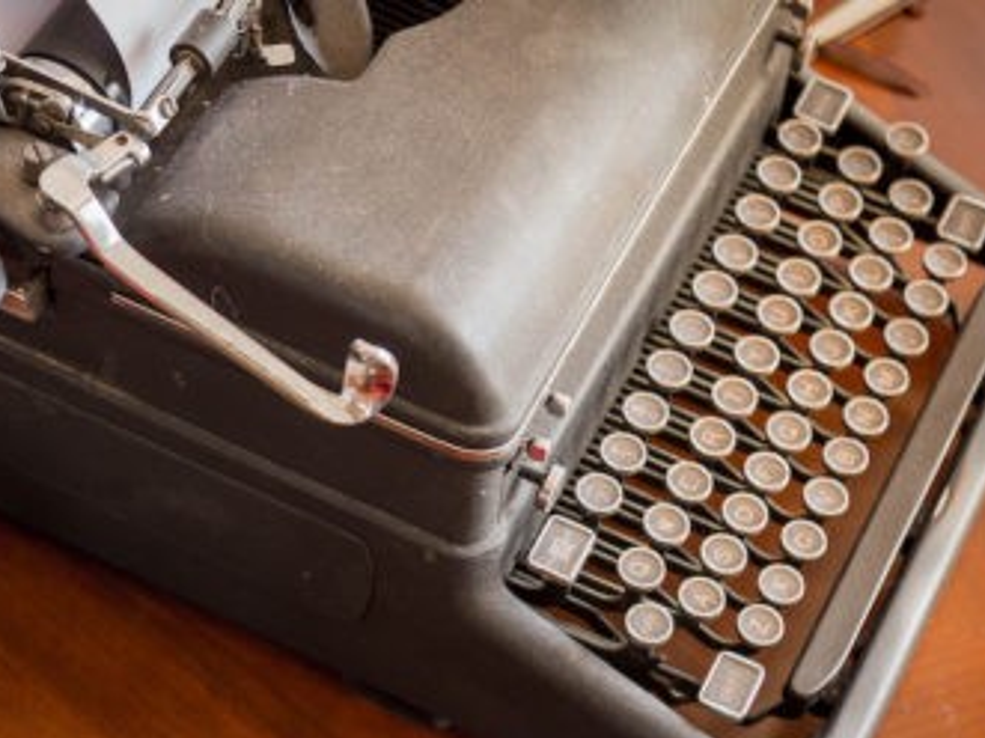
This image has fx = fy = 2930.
**Question:** What's the distance between the metal lever @ (188, 307) and the typewriter keyboard @ (781, 424)? Tell me briefly.
**Answer:** 0.264 m

**Question:** Give the true size of the typewriter keyboard along its longest axis. Tell me briefly.
**Answer:** Looks like 0.216 m.

**Question:** Give me a length estimate for the metal lever. Tell me briefly.
**Answer:** I'd put the metal lever at 0.120 m.

**Question:** Need the closer of the metal lever and the space bar to the camera. Tell me briefly.
**Answer:** I'd say the metal lever.

